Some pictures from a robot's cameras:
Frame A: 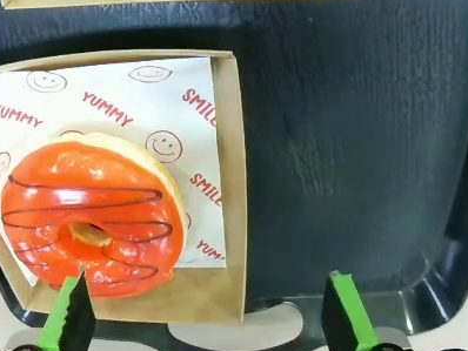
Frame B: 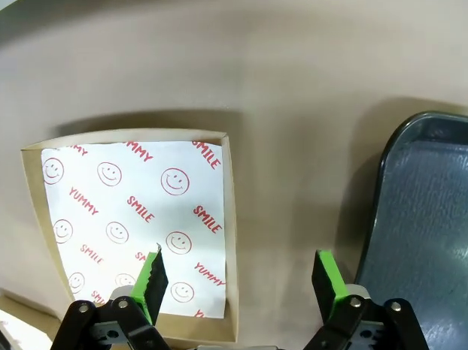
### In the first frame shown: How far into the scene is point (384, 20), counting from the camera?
0.173 meters

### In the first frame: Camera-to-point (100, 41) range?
0.177 meters

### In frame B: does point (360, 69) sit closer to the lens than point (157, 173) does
yes

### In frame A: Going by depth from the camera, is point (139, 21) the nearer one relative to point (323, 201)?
yes

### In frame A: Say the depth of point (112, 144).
0.163 meters

